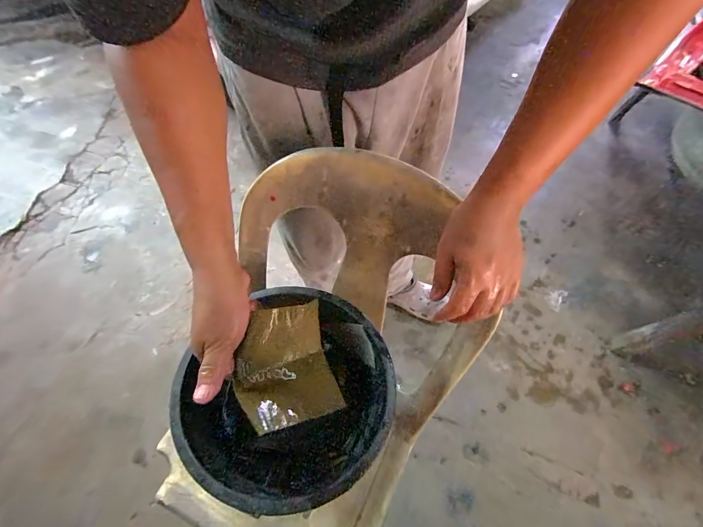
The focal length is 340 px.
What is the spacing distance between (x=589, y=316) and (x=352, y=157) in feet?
3.781

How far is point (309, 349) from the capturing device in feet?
1.316

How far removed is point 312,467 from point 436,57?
1.862ft

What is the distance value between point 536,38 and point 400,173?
8.307ft

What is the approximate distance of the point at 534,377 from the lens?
3.419ft

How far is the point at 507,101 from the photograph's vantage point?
6.832 ft

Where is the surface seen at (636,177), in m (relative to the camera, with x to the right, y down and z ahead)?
(1.238, -0.374, 1.491)

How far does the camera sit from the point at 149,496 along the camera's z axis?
2.857ft

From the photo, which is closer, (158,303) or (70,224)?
(158,303)

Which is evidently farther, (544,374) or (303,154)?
(544,374)

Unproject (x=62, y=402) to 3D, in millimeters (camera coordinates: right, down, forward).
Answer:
(-784, 376, 932)

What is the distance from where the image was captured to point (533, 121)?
32.1 cm

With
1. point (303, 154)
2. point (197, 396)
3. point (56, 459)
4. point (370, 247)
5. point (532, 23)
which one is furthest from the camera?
point (532, 23)

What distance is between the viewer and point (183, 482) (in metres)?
0.543

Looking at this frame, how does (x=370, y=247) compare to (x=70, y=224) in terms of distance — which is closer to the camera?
(x=370, y=247)

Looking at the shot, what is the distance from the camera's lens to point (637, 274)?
4.282 feet

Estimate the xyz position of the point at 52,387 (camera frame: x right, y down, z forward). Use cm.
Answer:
(-83.0, 34.3, 95.4)

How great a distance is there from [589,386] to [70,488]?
1.421 m

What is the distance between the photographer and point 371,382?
0.453 m

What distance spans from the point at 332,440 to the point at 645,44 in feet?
1.588

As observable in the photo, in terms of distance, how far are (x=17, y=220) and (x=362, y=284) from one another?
1589 millimetres

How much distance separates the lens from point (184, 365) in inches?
16.88

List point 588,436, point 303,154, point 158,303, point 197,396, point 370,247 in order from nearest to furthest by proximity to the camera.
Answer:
point 197,396, point 303,154, point 370,247, point 588,436, point 158,303
